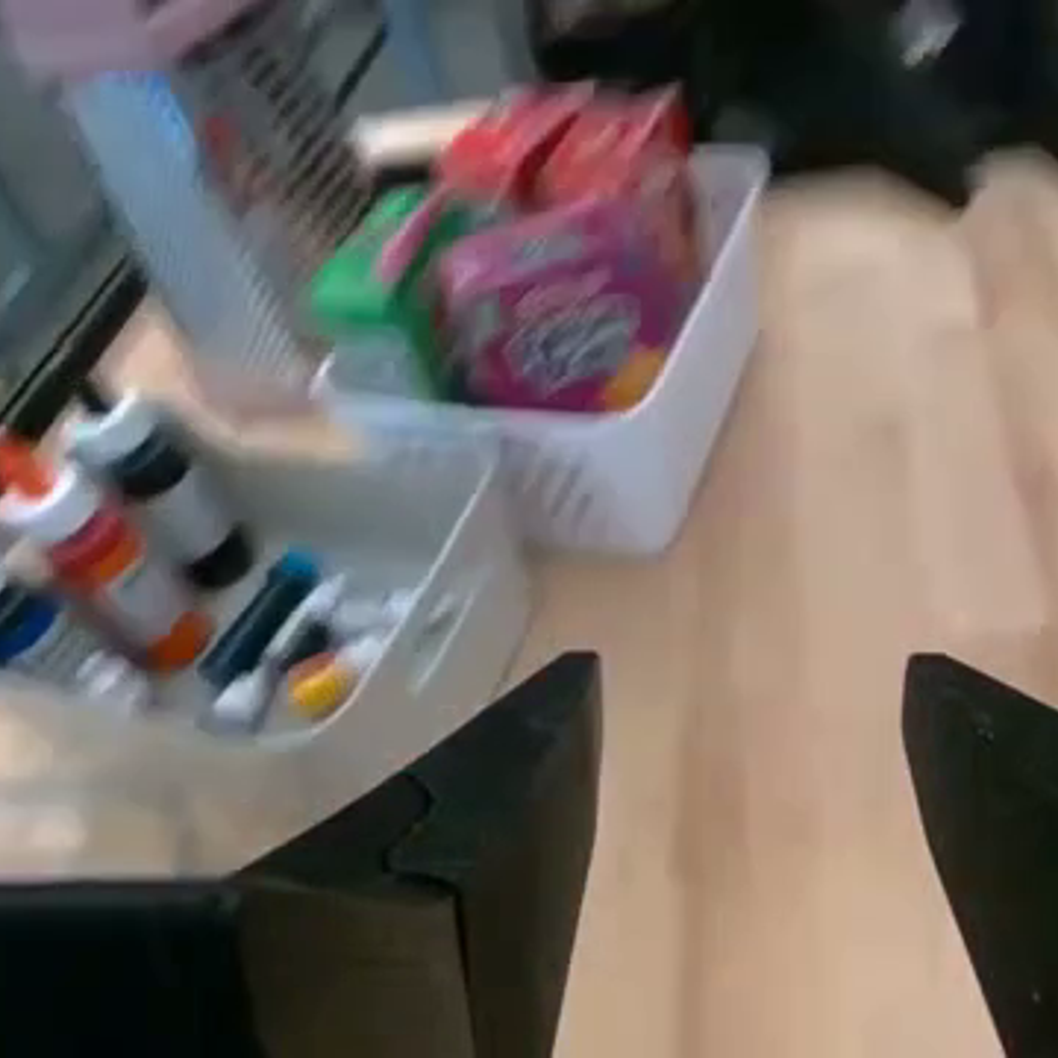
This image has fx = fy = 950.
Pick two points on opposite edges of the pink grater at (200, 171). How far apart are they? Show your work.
True size: about 12.5 cm
Edges: (122, 216), (331, 97)
Size in pixels = sqrt((331 - 122)^2 + (216 - 97)^2) = 241 px
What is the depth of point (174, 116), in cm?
42.4
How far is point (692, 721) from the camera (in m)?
0.351
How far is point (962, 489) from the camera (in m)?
0.407
